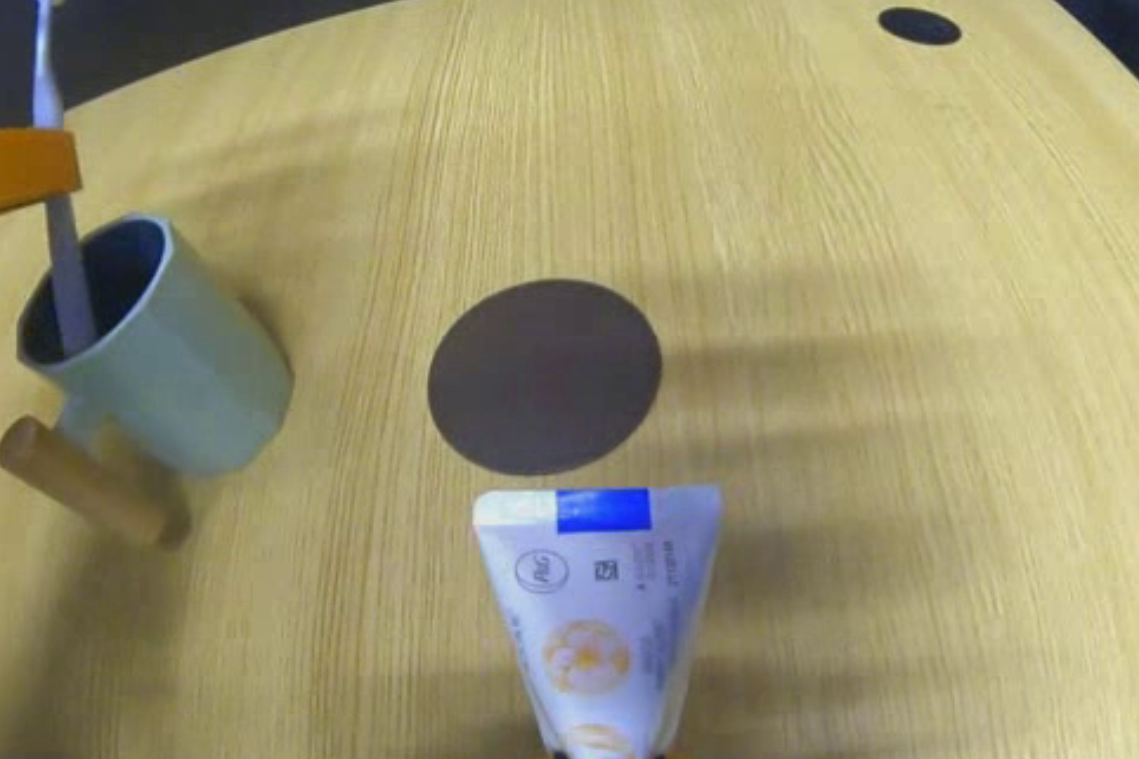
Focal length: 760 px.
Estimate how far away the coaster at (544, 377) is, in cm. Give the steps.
Real span ≈ 9.2 cm
Edges: (440, 430), (651, 324)
Apparent span = √((651 − 440)² + (430 − 324)²) = 236 px
Depth = focal length × real span ÷ apparent span = 760 × 9.2 ÷ 236 = 29.6 cm
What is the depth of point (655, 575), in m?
0.136
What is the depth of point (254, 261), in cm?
34.9
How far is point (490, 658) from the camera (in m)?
0.236
